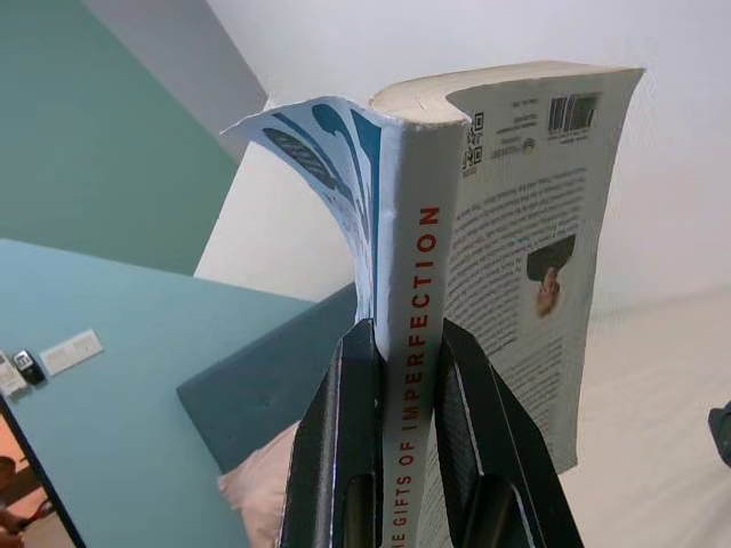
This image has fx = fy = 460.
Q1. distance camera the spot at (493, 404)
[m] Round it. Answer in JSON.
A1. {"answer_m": 0.08}

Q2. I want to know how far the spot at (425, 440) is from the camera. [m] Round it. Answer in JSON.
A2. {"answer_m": 0.10}

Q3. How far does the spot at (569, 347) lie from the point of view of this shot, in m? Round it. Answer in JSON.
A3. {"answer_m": 0.20}

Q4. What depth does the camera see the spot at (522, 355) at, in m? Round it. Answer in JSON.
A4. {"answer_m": 0.18}

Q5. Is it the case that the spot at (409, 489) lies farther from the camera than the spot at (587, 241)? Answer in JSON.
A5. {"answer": false}

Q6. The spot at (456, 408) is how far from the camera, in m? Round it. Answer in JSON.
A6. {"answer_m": 0.08}

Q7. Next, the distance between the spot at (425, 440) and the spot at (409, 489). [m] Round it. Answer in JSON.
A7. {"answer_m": 0.02}

